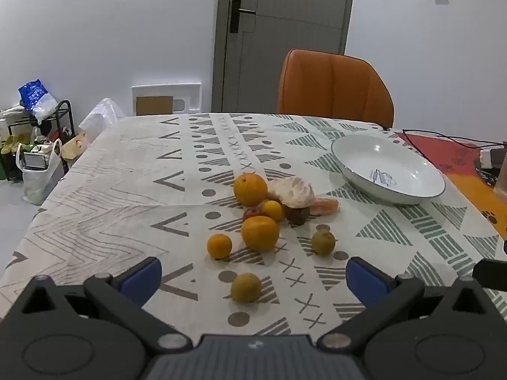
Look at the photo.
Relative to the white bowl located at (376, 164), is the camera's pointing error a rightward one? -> no
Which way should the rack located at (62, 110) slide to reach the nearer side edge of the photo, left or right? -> left
